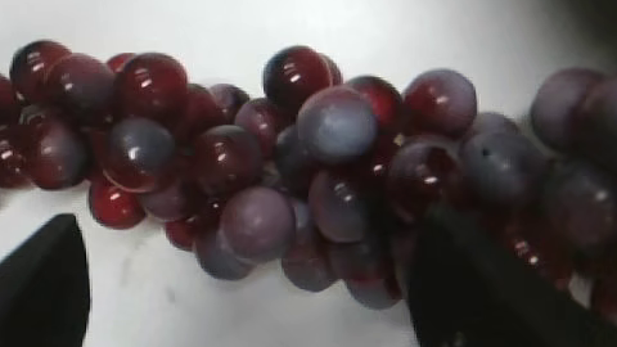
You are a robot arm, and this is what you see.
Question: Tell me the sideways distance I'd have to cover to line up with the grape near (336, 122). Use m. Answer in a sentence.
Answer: The side offset from the fingertips to the grape near (336, 122) works out to 0.017 m right.

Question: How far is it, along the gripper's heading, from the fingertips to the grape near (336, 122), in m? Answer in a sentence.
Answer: The grape near (336, 122) lies ahead of the gripper tips, along the gripper axis, by 0.018 m.

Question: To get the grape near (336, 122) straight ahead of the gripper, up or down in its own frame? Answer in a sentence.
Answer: In the gripper's frame, pointing straight at the grape near (336, 122) requires the gripper to move up.

